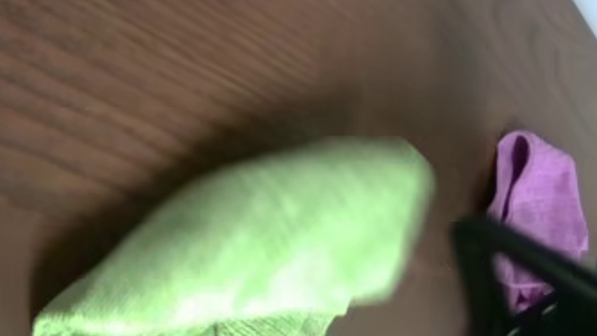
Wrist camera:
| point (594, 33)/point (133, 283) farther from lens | point (594, 33) |
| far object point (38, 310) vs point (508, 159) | point (508, 159) |
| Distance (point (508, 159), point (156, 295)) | 45 cm |
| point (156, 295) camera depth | 25 cm |
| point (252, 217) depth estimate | 28 cm |
